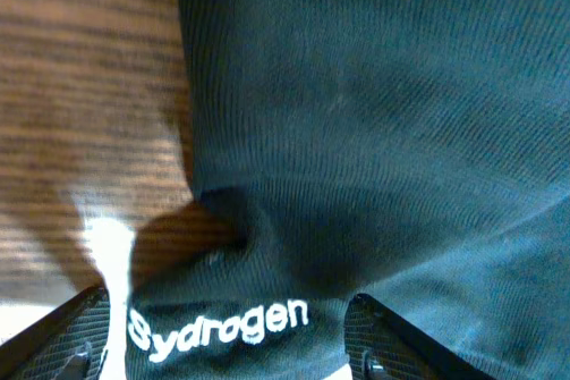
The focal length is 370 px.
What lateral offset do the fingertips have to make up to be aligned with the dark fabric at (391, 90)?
Should be 1.4 inches to the right.
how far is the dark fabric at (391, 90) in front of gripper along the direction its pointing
I'd say 0.3 inches.
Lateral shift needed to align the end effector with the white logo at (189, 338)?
Maybe 0.4 inches to the left.
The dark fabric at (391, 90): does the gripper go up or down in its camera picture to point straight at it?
Direction: up.
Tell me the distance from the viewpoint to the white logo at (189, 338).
I'd estimate 3.5 inches.
